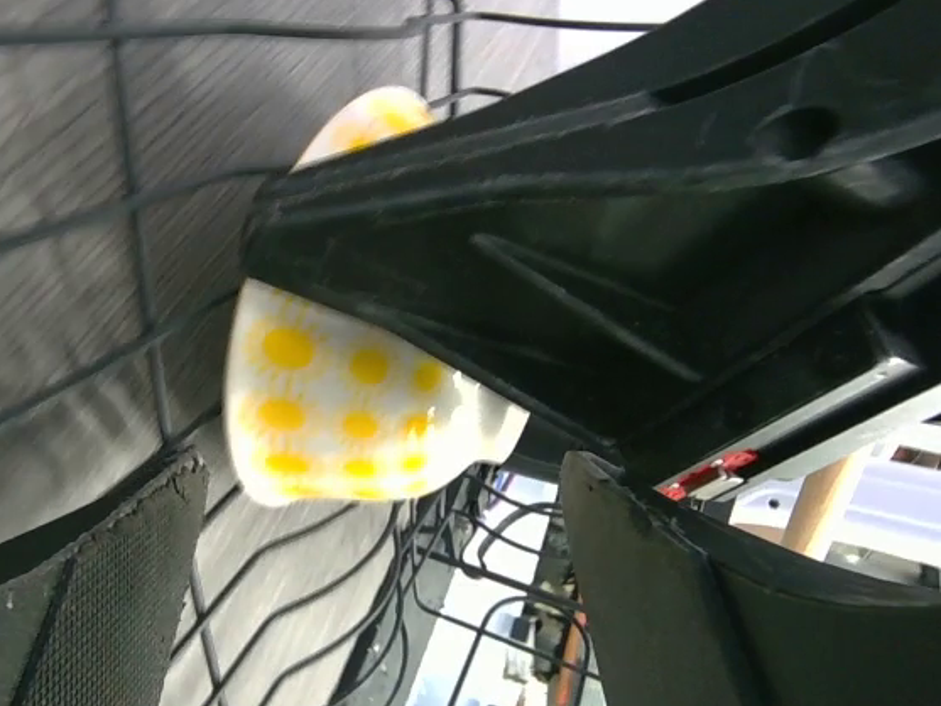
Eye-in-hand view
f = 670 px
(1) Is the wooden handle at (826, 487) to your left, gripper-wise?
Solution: Nope.
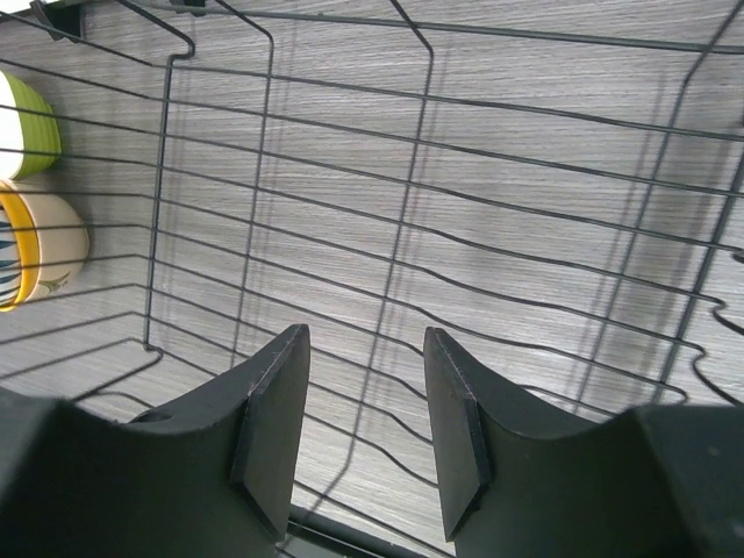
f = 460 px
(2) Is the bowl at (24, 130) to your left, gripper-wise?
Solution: Yep.
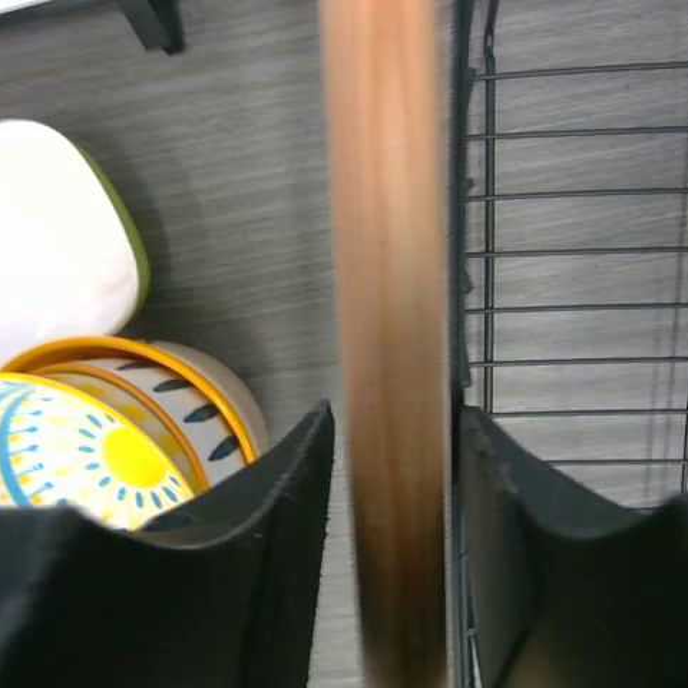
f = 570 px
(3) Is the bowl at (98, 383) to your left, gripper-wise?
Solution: Yep.
